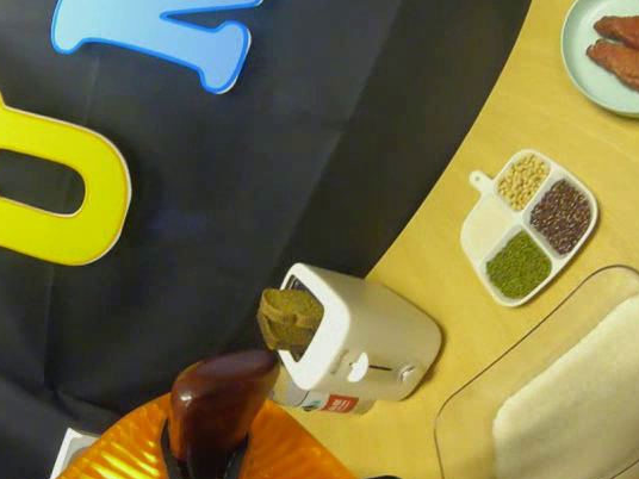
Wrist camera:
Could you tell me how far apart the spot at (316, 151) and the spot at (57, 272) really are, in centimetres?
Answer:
52.9
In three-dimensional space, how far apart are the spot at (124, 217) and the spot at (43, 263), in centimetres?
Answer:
22.8
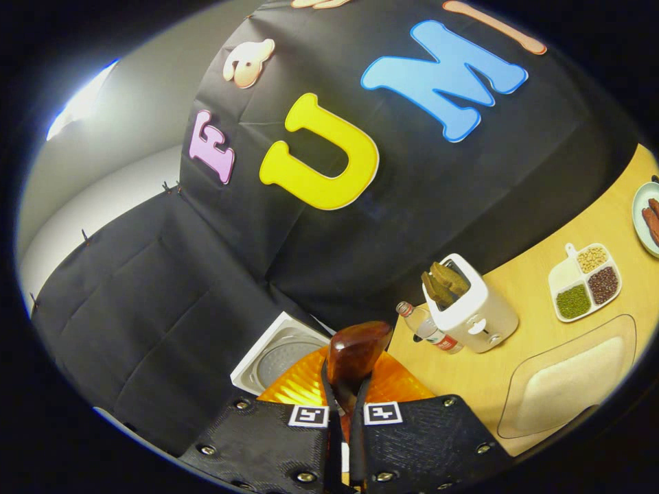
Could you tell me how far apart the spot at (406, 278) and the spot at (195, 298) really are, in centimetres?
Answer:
70.0
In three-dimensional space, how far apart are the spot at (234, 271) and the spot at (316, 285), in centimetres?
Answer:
31.8
